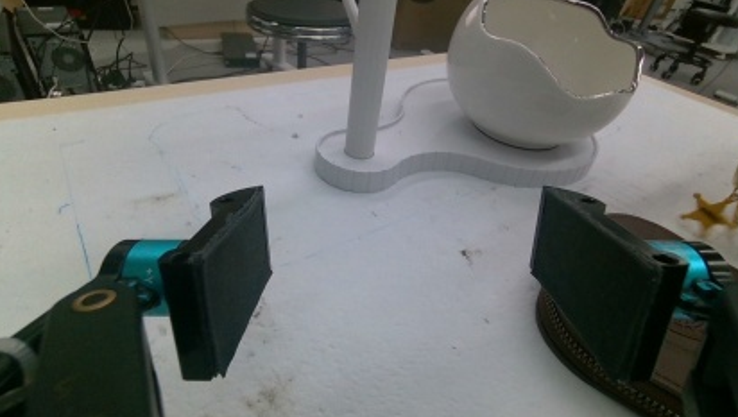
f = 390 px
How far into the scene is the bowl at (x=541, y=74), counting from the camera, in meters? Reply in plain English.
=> The distance between the lens and the bowl at (x=541, y=74) is 0.239 m.
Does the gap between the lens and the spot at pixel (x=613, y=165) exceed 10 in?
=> Yes
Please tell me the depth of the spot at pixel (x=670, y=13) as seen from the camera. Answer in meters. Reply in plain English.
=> From where the picture was taken, the spot at pixel (x=670, y=13) is about 3.037 m away.
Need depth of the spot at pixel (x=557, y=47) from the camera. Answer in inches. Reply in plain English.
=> Seen from the camera, the spot at pixel (x=557, y=47) lies at a depth of 12.5 in.
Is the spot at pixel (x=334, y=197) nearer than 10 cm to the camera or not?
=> No
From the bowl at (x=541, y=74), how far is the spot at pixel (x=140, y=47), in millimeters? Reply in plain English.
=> Measured point to point, the bowl at (x=541, y=74) and the spot at pixel (x=140, y=47) are 2046 mm apart.
